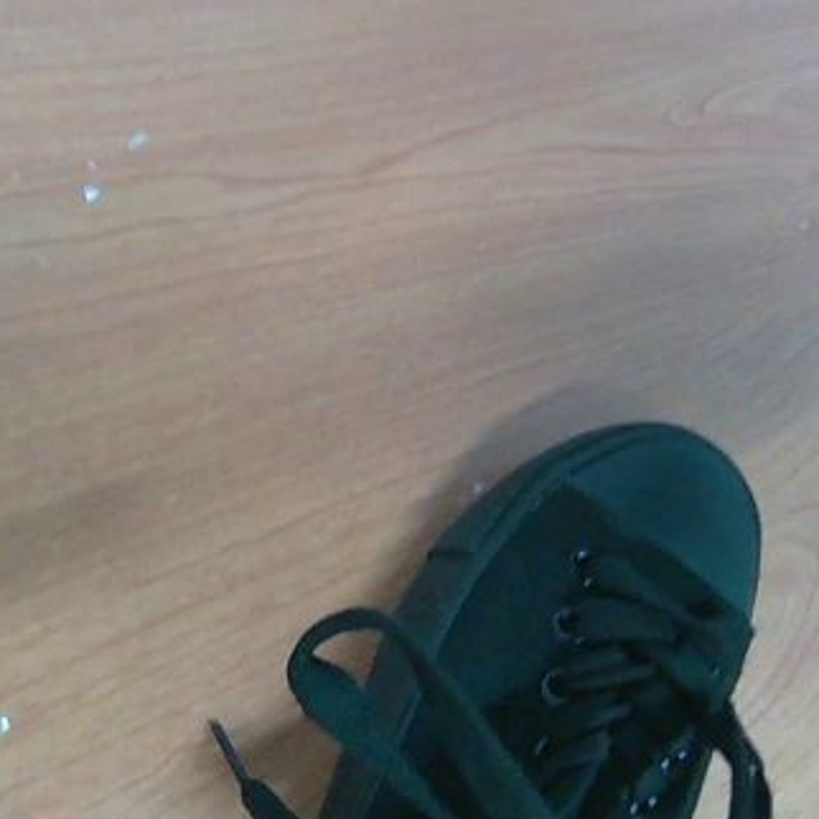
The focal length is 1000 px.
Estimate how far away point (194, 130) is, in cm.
30.6
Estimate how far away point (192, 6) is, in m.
0.33
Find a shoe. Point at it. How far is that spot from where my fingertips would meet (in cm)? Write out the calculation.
Where the fingertips would meet: pixel (415, 651), depth ≈ 9.5 cm
Shoe: pixel (532, 731), depth ≈ 23.8 cm
Forward = object depth - fingertip depth = 23.8 - 9.5 = 14.3 cm
Right of the fingertips ≈ 2.9 cm
Down from the fingertips ≈ 7.1 cm
Total distance = sqrt(forward^2 + right^2 + down^2) = sqrt(14.3^2 + 2.9^2 + 7.1^2) = 16.2 cm
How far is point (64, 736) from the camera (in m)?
0.22
